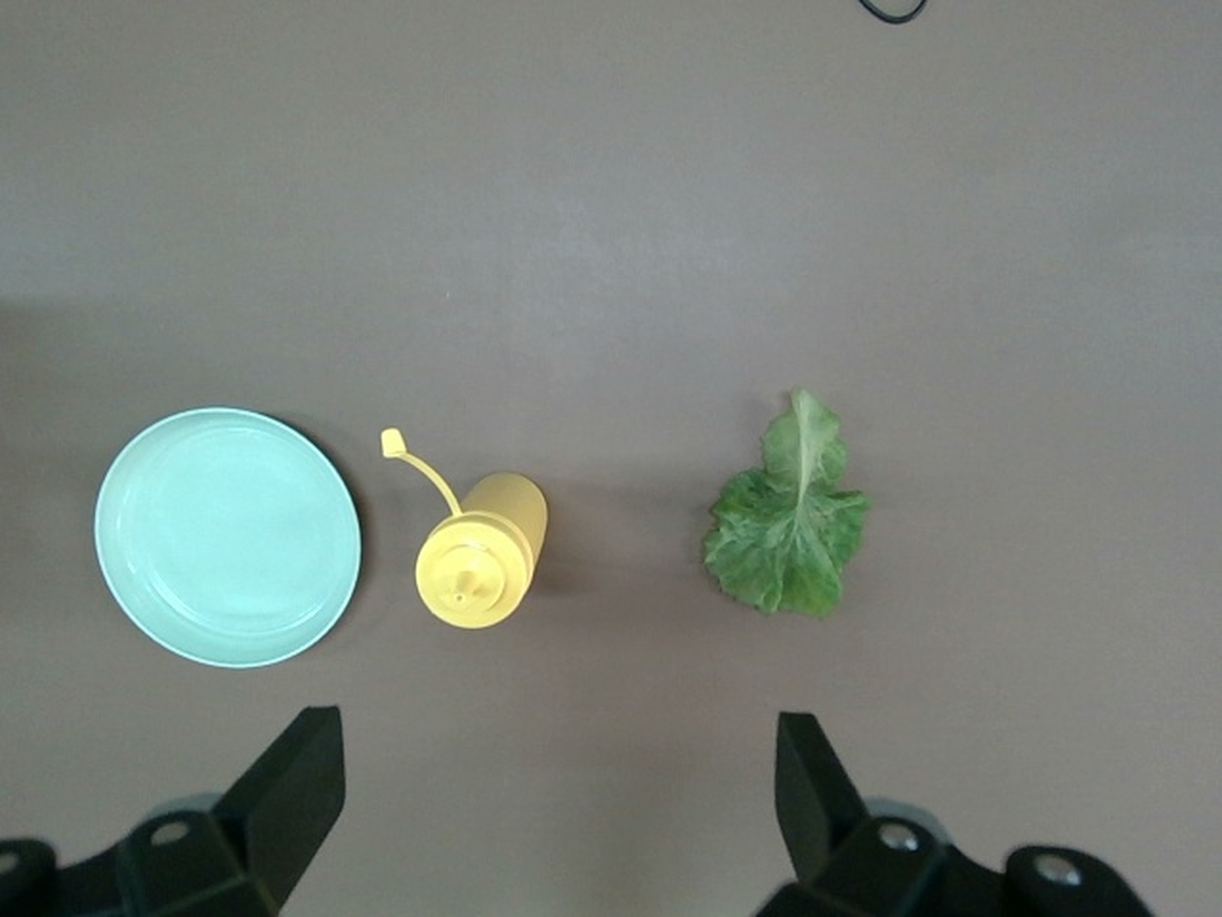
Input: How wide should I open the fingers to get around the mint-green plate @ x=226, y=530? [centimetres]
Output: Around 19.5 centimetres across.
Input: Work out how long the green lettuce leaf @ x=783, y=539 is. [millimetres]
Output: About 160 millimetres.
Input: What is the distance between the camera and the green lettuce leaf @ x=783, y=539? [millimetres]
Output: The green lettuce leaf @ x=783, y=539 sits about 551 millimetres away.
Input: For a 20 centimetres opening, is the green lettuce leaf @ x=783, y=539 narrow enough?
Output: Yes
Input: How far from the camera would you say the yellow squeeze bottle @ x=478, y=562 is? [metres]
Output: Roughly 0.394 metres.
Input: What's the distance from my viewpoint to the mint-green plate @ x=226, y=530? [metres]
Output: That's 0.561 metres.
